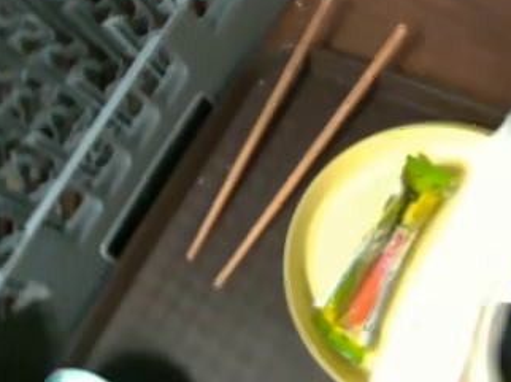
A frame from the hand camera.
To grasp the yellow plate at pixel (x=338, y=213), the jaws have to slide right.
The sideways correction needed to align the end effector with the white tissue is 128 millimetres to the right.
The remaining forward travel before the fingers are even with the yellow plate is 247 millimetres.
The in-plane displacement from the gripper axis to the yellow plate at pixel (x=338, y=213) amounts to 48 millimetres to the right and 117 millimetres down.
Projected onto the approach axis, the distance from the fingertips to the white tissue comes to 190 millimetres.
